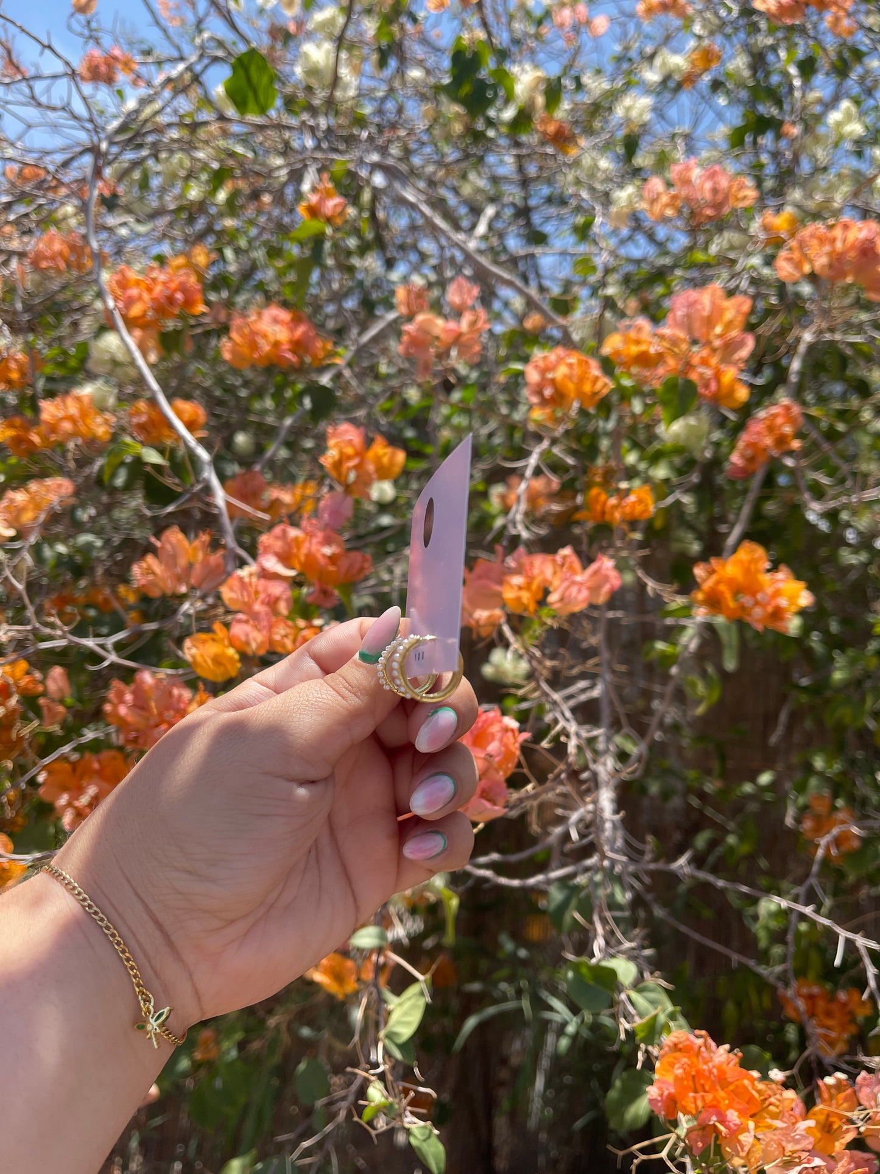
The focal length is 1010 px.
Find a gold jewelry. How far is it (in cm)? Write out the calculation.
Pixel: (129, 963)
Edge pixels: (52, 864), (174, 1045)
Span in the image = √((174 − 52)² + (1045 − 864)²) = 218 px
Actual span ≈ 5.7 cm
Depth = focal length × actual span ÷ span in the image = 1010 × 5.7 ÷ 218 = 26.4 cm
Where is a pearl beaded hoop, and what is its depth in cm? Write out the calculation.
Pixel: (399, 675)
Edge pixels: (380, 657), (453, 691)
Span in the image = √((453 − 380)² + (691 − 657)²) = 81 px
Actual span ≈ 2.1 cm
Depth = focal length × actual span ÷ span in the image = 1010 × 2.1 ÷ 81 = 26.2 cm
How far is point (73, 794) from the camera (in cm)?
37.3
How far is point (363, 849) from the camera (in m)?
0.327
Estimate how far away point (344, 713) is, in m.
0.270
